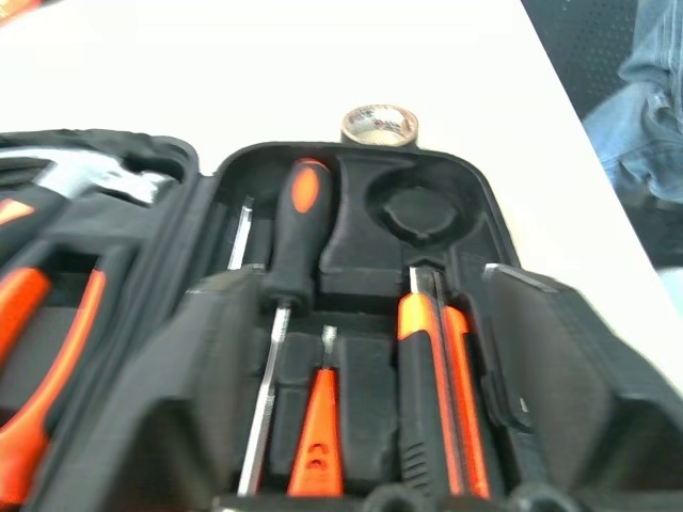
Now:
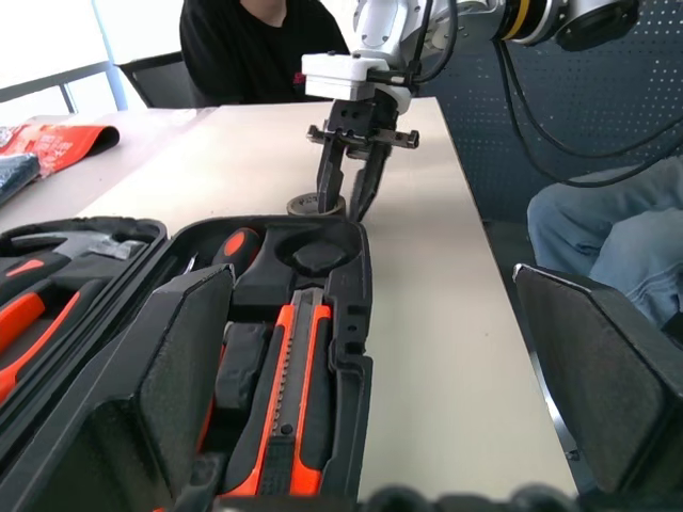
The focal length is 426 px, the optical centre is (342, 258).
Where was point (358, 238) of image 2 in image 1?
[474, 189]
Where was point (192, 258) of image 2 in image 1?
[245, 206]
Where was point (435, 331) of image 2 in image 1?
hidden
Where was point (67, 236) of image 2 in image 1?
[54, 157]
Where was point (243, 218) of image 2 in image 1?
[305, 145]
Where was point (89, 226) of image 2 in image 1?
[82, 142]
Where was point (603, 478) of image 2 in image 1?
on the gripper
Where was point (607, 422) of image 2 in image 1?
on the gripper
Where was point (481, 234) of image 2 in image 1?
[605, 181]
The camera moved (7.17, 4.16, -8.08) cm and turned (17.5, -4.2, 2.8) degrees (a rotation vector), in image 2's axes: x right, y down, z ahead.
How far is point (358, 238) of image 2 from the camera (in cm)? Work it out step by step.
Match in image 1: (474, 189)
Lens distortion: small
Corrected for the turn = (474, 189) rotated by (-17.5, 4.2, -2.8) degrees = (508, 313)
Disparity in x = 508 − 358 = 150 px
Pixels from centre = 508 − 342 = 166 px
Depth = (focal length × move right − pixels from centre × move ahead) / disparity = (426 × 7.17 − 166 × (-8.08)) / 150 = (3054.42 − (-1341.28)) / 150 = 4395.7 / 150 = 29.3 cm
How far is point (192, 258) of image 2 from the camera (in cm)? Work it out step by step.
Match in image 1: (245, 206)
Lens distortion: small
Corrected for the turn = (245, 206) rotated by (-17.5, 4.2, -2.8) degrees = (277, 341)
Disparity in x = 277 − 192 = 85 px
Pixels from centre = 277 − 342 = -65 px
Depth = (focal length × move right − pixels from centre × move ahead) / disparity = (426 × 7.17 − (-65) × (-8.08)) / 85 = (3054.42 − 525.2) / 85 = 2529.22 / 85 = 29.8 cm
